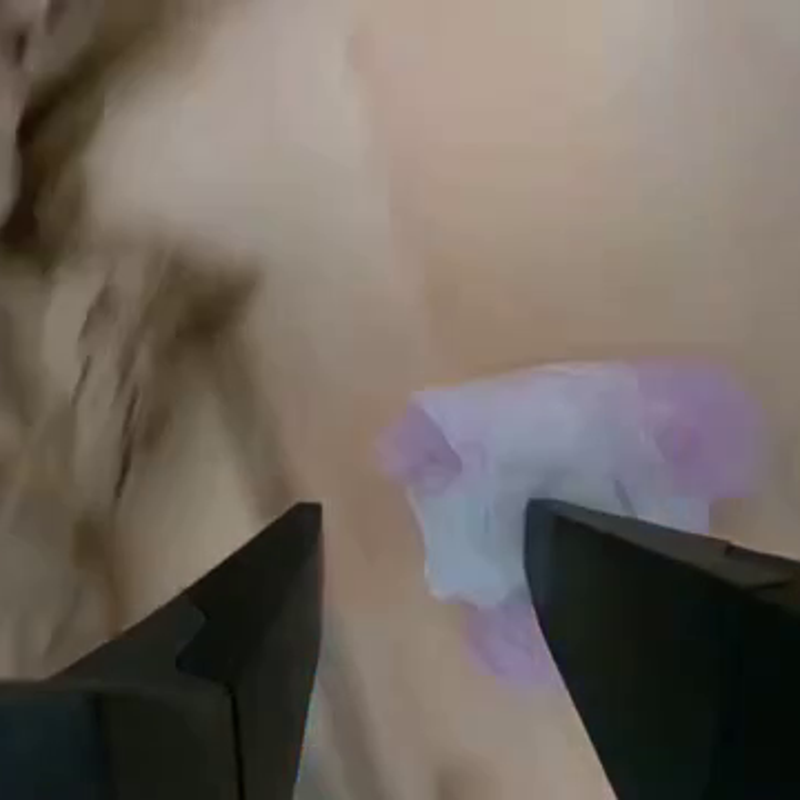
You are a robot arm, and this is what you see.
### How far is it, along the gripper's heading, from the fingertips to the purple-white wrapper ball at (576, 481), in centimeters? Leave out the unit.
1.4

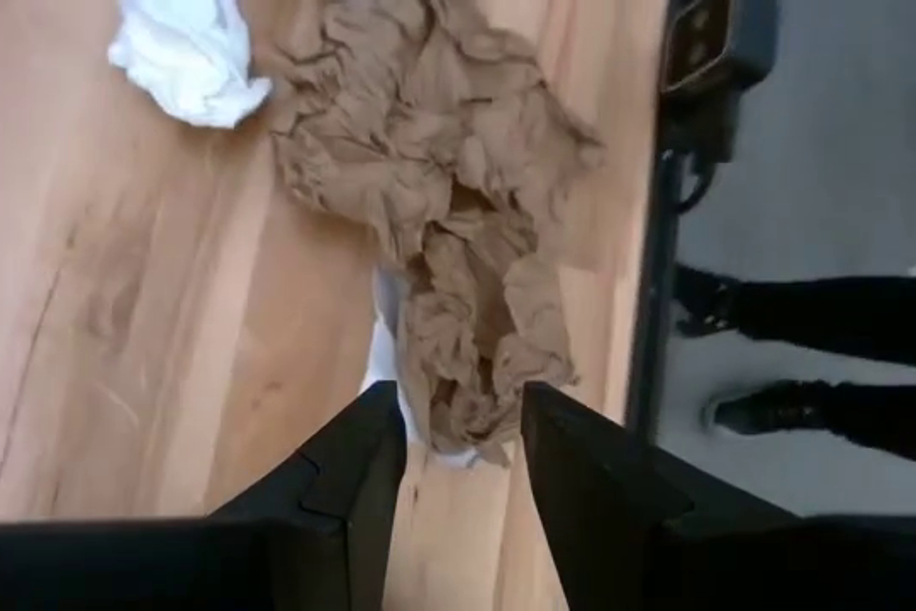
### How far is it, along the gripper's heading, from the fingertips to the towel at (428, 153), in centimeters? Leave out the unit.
15.3

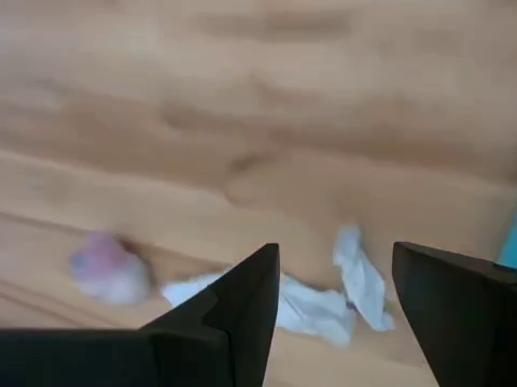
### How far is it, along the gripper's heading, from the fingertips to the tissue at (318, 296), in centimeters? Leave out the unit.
9.7

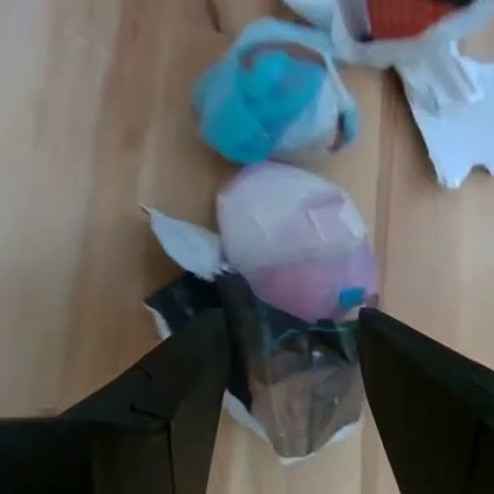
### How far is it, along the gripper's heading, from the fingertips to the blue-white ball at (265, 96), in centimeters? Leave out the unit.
3.6

